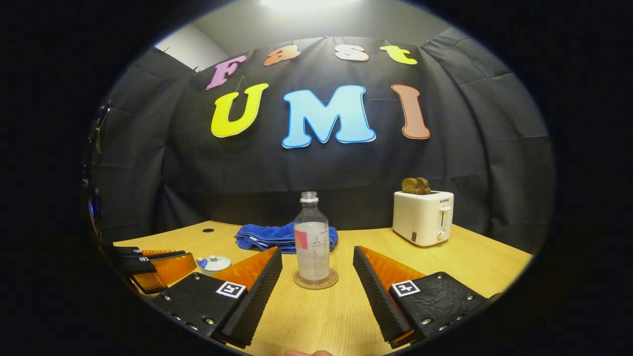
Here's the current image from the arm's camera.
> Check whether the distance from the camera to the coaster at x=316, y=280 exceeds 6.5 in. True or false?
true
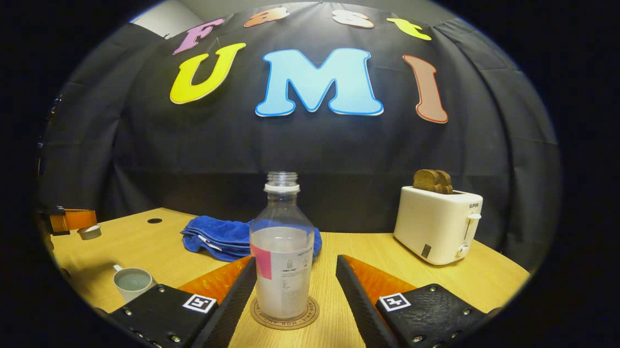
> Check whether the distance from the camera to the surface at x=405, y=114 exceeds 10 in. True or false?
true
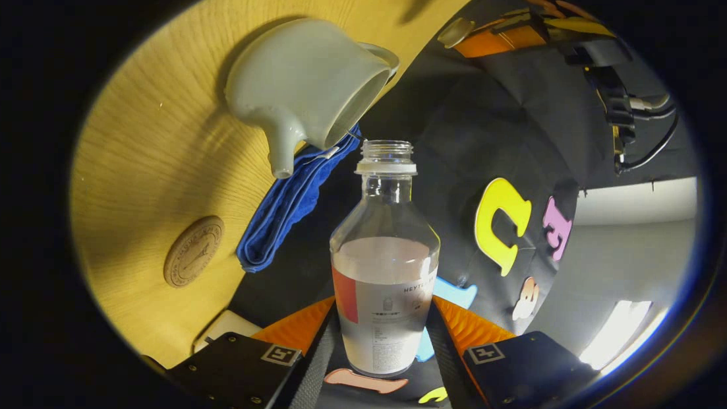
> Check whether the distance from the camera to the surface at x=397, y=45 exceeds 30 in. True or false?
false
